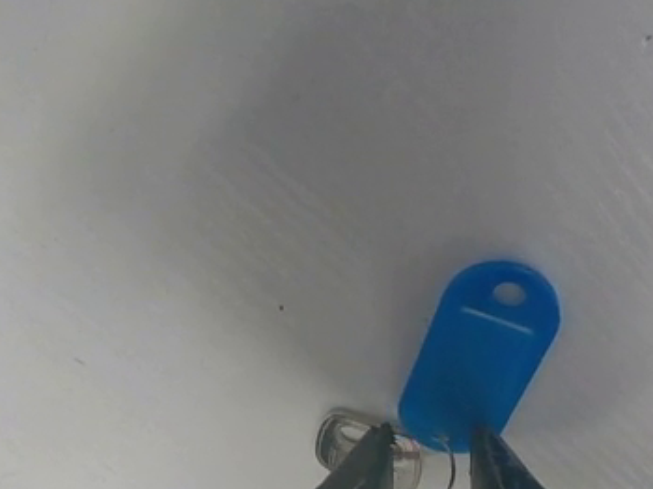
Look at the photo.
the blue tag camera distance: 13 centimetres.
